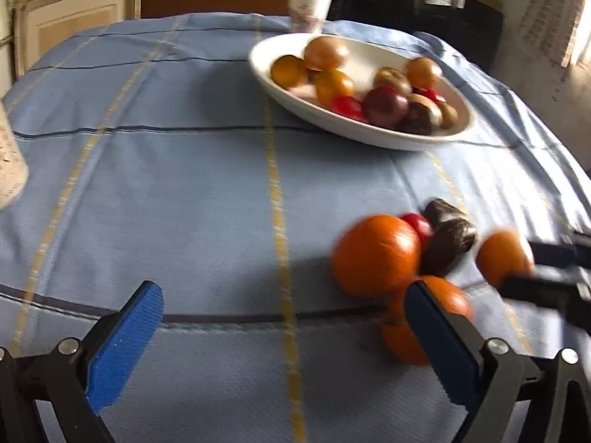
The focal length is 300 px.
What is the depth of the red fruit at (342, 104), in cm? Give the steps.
Actual span: about 2.8 cm
Opposite edges: (331, 101), (363, 111)
Span in pixels = sqrt((363 - 331)^2 + (111 - 101)^2) = 34 px
Depth = focal length * actual span / span in pixels = 300 * 2.8 / 34 = 24.7 cm
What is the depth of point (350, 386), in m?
0.124
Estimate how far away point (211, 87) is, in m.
0.299
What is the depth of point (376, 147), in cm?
25.9
